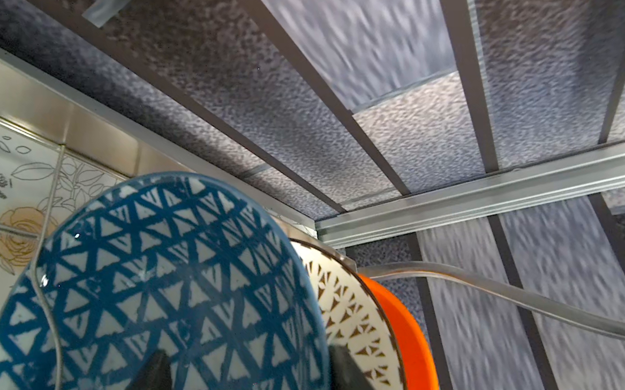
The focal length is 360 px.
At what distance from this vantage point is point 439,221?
484 millimetres

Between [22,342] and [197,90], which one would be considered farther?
[197,90]

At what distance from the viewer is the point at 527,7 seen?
237mm

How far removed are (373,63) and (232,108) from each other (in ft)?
0.35

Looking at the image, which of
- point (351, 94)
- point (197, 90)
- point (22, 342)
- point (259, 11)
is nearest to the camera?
point (22, 342)

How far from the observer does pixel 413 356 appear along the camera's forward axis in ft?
0.72

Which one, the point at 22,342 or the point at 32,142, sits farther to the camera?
the point at 32,142

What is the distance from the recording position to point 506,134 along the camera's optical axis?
0.38 metres

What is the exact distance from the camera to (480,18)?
23.9cm

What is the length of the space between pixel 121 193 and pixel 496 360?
0.44 m

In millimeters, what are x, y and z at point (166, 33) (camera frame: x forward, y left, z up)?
(193, 86, 89)

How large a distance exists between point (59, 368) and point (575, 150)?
0.48 metres

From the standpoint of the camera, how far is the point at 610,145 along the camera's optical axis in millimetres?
417

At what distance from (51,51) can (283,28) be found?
0.14 meters

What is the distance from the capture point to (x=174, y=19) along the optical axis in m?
0.19

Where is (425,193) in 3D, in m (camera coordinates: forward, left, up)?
(0.477, -0.132, 0.004)

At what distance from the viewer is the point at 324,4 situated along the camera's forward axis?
0.20 m

